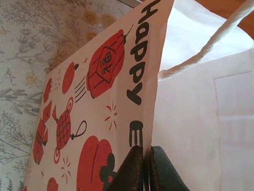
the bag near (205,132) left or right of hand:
right
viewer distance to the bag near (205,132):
23.3 centimeters
